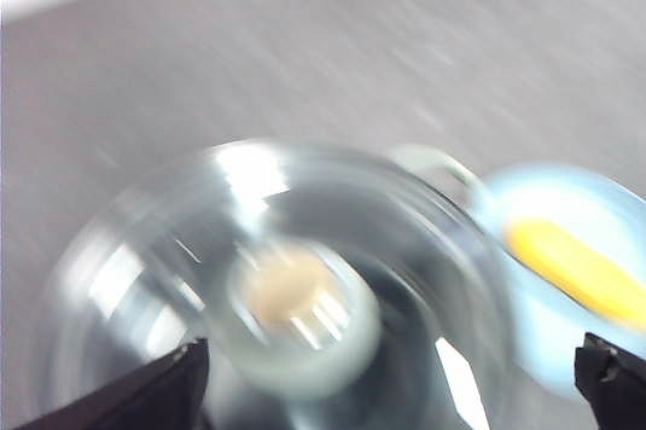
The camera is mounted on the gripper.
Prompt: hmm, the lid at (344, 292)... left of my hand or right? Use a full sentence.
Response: Aligning the TCP with the lid at (344, 292) requires a shift to the left.

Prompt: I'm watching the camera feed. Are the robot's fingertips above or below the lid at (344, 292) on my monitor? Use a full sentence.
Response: In the image, the robot's fingertips are below the lid at (344, 292).

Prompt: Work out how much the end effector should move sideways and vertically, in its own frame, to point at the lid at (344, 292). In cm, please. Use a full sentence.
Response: The alignment correction needed for the lid at (344, 292) in the gripper's frame is 2.3 cm left and 3.4 cm down.

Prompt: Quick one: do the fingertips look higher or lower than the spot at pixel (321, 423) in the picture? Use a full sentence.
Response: In the picture, the fingertips appear higher than the spot at pixel (321, 423).

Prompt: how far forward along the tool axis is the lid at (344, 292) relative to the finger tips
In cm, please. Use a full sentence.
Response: To be level with the lid at (344, 292), the gripper must still advance 10.5 cm.

